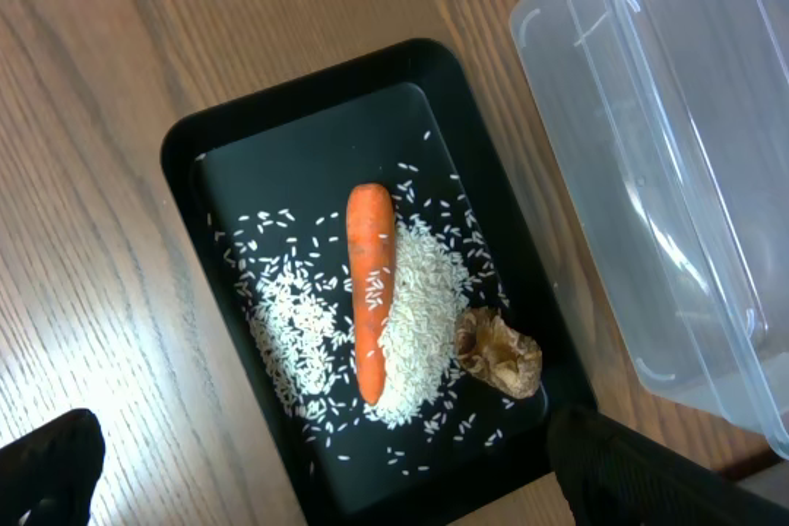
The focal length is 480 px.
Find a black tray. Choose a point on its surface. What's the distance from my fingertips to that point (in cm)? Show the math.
Where the fingertips would meet: pixel (323, 431), depth ≈ 9.5 cm
Black tray: pixel (319, 136), depth ≈ 31.3 cm
Ahead = object depth - fingertip depth = 31.3 - 9.5 = 21.8 cm
Right of the fingertips ≈ -0.5 cm
Down from the fingertips ≈ -11.7 cm
Straight-line distance = sqrt(ahead^2 + right^2 + down^2) = sqrt(21.8^2 + (-0.5)^2 + (-11.7)^2) = 24.7 cm
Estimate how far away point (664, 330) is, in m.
0.290
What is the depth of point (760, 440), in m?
0.346
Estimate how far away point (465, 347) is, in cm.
30.5
